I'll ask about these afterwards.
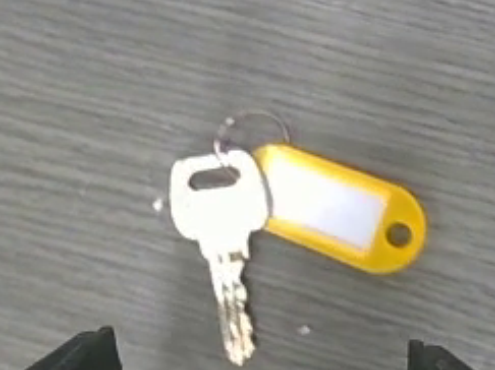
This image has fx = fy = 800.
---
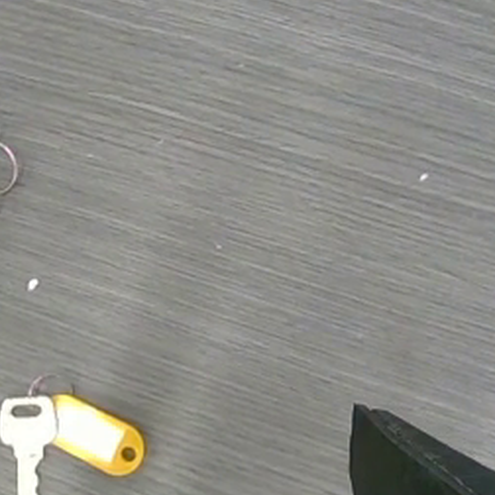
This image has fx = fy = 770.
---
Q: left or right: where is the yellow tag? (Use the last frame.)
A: left
